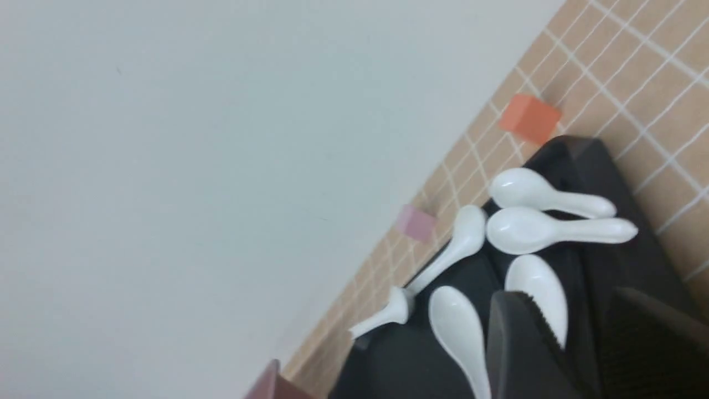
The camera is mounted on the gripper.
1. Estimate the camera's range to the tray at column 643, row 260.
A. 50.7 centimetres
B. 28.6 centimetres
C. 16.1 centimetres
B
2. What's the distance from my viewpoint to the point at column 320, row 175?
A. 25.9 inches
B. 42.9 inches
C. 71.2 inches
A
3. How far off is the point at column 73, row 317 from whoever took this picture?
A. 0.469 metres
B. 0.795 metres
B
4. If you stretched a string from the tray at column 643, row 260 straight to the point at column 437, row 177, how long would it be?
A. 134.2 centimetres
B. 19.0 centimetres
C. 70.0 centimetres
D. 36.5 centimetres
D
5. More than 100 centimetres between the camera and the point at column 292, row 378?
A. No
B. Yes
A
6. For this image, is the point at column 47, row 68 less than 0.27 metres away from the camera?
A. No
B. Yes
A
